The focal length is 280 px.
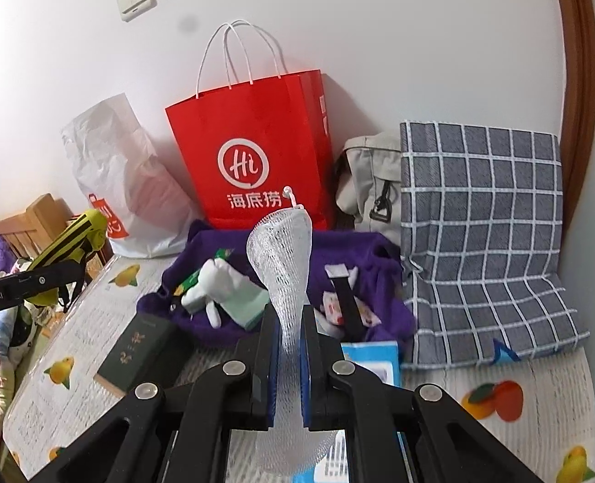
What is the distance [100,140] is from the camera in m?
0.352

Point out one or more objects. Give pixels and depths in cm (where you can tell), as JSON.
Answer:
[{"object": "blue tissue pack", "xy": [374, 364]}, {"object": "dark green box", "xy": [136, 355], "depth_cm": 27.4}, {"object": "purple cloth", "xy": [370, 282], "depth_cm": 37.1}, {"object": "red paper bag", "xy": [255, 159], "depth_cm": 40.5}, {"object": "beige bag", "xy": [367, 186], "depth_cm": 40.9}, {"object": "checked grey cushion", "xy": [484, 241], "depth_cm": 32.0}]

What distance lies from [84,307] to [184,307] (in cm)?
27.7

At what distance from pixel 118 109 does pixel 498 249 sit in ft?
2.004

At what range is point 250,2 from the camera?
33.4 cm

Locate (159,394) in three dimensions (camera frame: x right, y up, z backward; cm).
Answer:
(-3.7, -4.1, -6.1)

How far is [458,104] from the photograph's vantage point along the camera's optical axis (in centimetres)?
37.9

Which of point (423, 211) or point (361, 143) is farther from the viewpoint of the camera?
point (361, 143)

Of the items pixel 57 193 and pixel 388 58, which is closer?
pixel 388 58

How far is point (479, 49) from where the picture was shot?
0.305 meters

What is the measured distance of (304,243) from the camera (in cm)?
15.1

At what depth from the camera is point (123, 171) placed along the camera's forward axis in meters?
0.388

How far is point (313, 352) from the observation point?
3.38 inches

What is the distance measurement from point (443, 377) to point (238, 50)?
0.563m

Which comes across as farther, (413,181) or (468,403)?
(413,181)

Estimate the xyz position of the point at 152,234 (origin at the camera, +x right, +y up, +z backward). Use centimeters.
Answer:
(-26.9, 1.3, -47.4)

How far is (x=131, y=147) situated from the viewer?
15.39 inches

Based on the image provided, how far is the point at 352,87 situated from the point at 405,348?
15.48 inches
